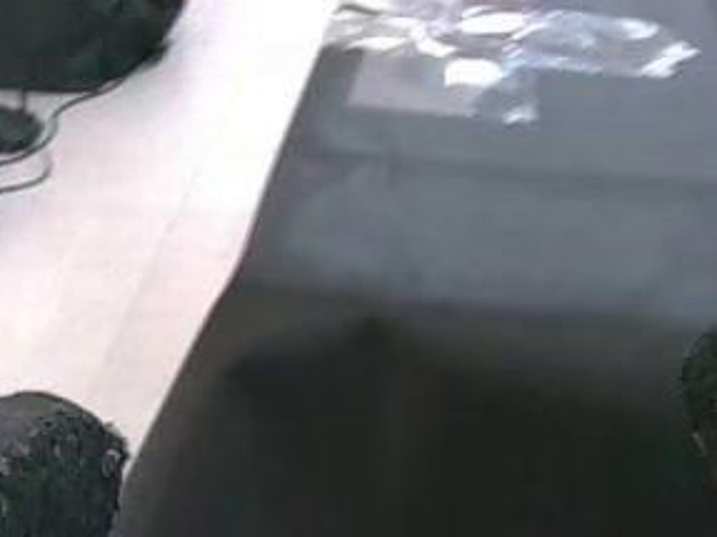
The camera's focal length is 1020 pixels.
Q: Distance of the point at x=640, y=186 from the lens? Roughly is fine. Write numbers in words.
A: thirty-one centimetres
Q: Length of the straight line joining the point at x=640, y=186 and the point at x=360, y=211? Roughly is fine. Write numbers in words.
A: nine centimetres
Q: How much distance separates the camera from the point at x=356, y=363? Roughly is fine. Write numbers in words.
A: twenty-seven centimetres
